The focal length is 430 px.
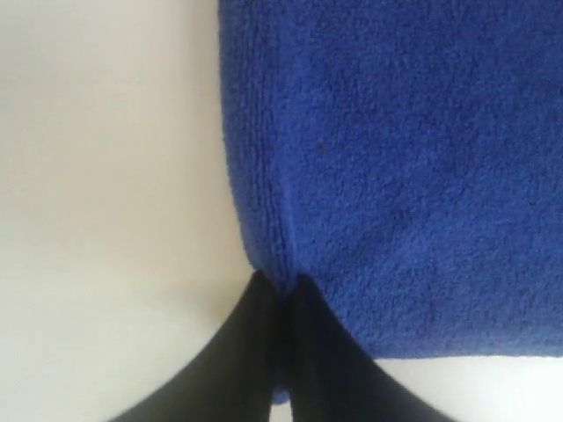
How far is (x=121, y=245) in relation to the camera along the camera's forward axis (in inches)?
5.23

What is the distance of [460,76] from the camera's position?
13.1cm

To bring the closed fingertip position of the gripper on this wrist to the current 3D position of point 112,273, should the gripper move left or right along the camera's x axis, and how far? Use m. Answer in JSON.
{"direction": "left", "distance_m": 0.051}

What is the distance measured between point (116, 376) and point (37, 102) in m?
0.09

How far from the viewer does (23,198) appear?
126 mm

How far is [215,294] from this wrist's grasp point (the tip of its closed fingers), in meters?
0.03

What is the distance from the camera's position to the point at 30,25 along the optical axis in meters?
0.12

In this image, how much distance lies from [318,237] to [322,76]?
4.7 cm

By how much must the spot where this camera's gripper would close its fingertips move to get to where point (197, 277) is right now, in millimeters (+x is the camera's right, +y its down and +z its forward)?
(-26, -5, 18)

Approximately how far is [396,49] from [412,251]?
60 mm

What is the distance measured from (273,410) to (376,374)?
9.3cm

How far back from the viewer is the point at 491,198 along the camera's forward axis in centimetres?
13.6

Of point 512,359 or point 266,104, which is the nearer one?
point 266,104

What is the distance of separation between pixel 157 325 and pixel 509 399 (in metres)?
0.13

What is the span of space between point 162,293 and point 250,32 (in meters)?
0.08

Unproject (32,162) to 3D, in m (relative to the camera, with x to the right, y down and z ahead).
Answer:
(-0.070, -0.009, 0.124)

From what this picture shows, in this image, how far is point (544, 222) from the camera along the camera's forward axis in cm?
13.9

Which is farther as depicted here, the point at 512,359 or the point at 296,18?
the point at 512,359

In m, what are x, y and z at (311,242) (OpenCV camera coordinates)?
(0.009, 0.015, 0.127)

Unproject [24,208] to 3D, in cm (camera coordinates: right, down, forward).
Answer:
(-7.4, 0.5, 12.7)

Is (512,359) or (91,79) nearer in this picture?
(91,79)

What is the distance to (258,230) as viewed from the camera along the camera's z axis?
121 mm

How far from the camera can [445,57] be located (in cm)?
13.0

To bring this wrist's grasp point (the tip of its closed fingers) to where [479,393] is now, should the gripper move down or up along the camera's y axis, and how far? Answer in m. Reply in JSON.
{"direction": "down", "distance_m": 0.042}

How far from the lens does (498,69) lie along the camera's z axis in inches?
5.22
